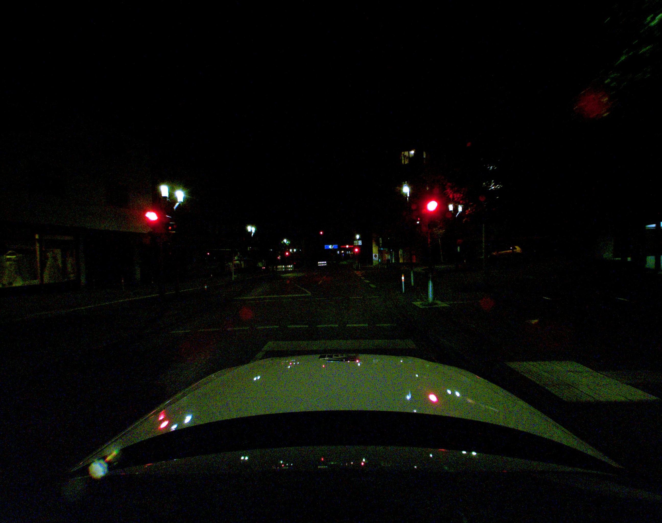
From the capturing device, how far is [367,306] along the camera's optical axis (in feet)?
26.4

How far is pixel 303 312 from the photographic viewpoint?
740cm

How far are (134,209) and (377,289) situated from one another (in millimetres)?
16868

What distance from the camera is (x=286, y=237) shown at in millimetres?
39570

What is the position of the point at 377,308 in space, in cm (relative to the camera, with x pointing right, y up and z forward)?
(130, -148, 770)

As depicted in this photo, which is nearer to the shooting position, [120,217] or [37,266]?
[37,266]

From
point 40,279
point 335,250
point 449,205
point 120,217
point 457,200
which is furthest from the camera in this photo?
point 335,250

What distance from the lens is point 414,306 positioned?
7557 mm

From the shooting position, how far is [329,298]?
977 centimetres

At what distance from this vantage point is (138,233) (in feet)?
58.0

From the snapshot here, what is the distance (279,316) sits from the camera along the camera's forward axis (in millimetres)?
6731

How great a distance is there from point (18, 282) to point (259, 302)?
1241cm

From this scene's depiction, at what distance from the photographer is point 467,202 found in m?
5.63

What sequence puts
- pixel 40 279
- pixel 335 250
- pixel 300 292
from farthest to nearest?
pixel 335 250 → pixel 40 279 → pixel 300 292

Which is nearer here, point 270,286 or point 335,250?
point 270,286

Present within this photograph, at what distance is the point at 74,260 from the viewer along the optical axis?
13.6 meters

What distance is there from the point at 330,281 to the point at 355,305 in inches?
403

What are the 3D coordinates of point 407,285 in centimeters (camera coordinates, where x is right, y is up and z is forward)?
(373, -129, 1284)

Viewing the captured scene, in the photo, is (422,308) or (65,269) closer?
(422,308)

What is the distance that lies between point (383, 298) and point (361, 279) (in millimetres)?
9320

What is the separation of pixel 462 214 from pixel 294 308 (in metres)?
5.47

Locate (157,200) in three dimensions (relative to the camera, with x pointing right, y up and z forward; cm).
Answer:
(-563, 185, 782)

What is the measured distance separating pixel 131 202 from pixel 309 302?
50.9 feet
